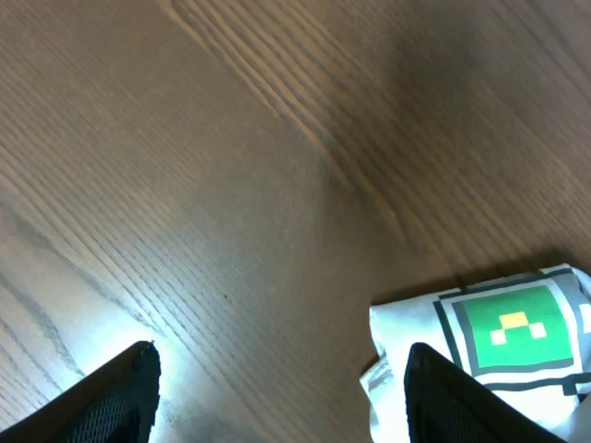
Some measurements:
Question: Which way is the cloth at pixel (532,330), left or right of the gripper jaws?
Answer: Right.

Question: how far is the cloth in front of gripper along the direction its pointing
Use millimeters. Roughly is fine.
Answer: About 142 mm.

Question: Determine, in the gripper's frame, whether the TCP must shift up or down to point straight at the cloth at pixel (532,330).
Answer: Down.

